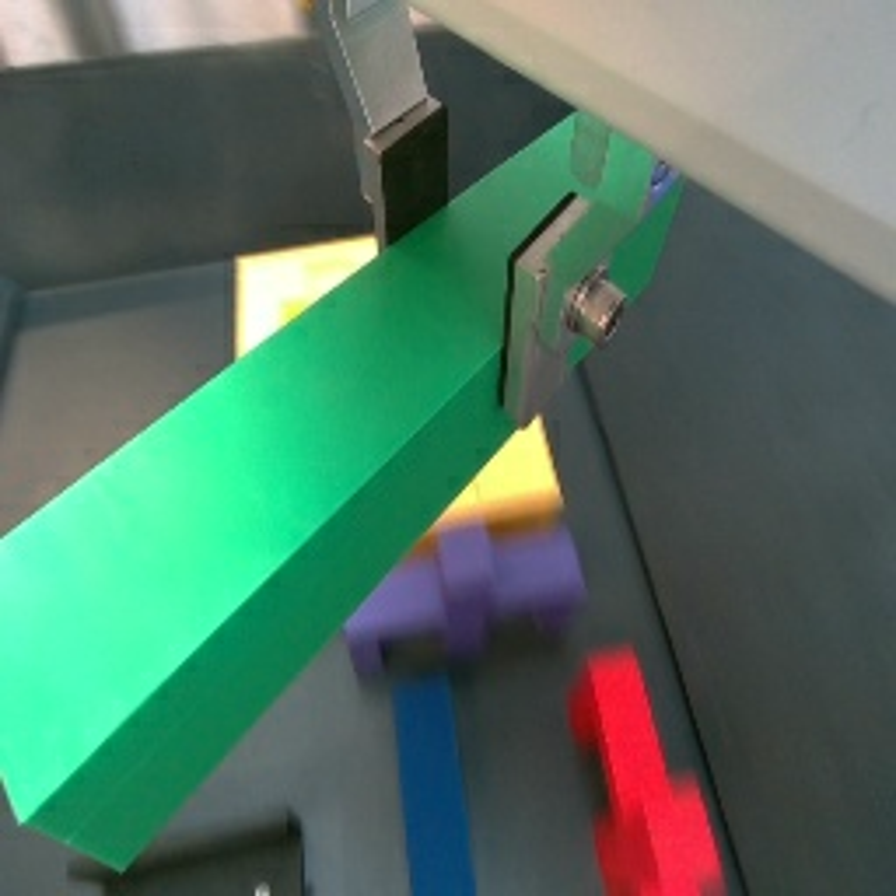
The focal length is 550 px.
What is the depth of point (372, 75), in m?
0.13
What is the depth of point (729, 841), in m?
0.35
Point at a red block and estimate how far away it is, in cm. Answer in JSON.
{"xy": [656, 838], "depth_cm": 26.6}
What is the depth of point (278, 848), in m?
0.34
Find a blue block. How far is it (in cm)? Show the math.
Pixel: (435, 827)
Edges: (404, 790), (460, 785)
Span in pixels = sqrt((460 - 404)^2 + (790 - 785)^2) = 56 px
Real span ≈ 3.4 cm
Depth = focal length * real span / span in pixels = 550 * 3.4 / 56 = 33.4 cm
